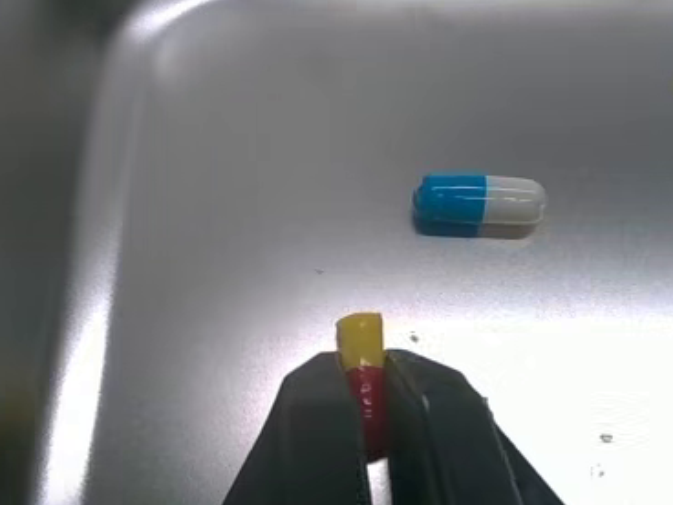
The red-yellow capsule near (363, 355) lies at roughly 9.6 centimeters from the camera.
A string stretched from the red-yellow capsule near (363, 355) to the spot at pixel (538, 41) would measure 6.8 centimeters.
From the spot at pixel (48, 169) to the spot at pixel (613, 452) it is 9.4 centimeters.
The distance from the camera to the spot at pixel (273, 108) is 12.5 centimeters.
